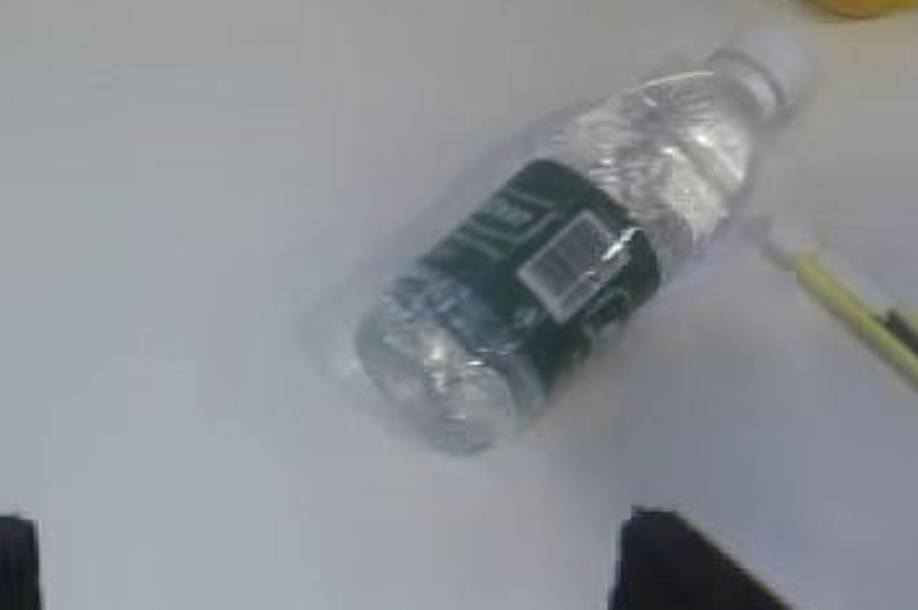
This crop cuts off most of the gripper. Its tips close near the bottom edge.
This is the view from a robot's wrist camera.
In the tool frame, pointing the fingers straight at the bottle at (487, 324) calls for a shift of 0.051 m to the right and 0.077 m down.
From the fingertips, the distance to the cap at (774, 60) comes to 0.355 m.
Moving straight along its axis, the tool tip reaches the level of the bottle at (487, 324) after 0.244 m.
